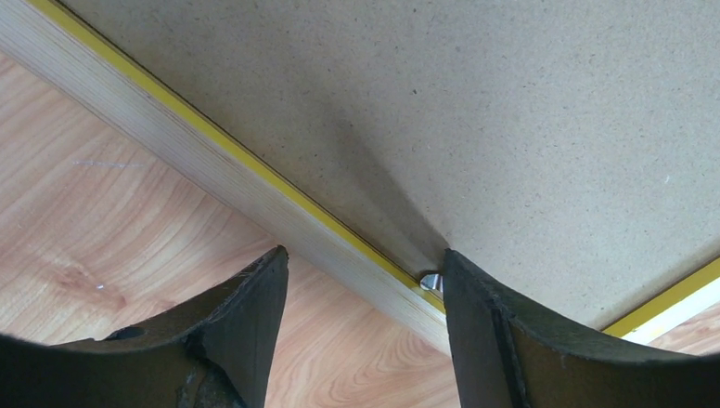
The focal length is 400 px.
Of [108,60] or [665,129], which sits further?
[665,129]

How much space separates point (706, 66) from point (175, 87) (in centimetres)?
17.0

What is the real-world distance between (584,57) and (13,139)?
0.18 metres

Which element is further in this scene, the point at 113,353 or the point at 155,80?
the point at 155,80

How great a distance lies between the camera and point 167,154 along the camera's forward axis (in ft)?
0.42

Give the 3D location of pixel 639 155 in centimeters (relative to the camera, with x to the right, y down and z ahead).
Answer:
(10.2, -1.8, 14.3)

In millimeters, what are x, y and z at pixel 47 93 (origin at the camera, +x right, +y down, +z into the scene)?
(-92, -32, 118)

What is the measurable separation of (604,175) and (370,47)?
9.9 cm

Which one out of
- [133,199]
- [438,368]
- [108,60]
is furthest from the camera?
[438,368]

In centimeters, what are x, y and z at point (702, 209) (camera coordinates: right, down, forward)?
(13.9, 0.2, 15.8)

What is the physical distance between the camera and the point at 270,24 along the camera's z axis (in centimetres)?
11.5

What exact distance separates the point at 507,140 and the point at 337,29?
67 millimetres

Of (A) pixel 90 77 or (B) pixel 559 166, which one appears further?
(B) pixel 559 166

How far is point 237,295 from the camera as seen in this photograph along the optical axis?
97 mm

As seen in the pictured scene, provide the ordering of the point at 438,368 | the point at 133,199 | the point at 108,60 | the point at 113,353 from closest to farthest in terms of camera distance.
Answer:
the point at 113,353 < the point at 108,60 < the point at 133,199 < the point at 438,368

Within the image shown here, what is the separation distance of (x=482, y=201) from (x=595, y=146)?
44mm

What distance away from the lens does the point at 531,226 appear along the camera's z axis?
0.16 m

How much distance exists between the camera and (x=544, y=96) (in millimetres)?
130

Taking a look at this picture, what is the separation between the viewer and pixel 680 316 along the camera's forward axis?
181 mm

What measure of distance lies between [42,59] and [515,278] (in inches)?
7.01

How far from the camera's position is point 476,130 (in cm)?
13.4

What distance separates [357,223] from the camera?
0.492 feet

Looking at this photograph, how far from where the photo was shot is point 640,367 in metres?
0.04
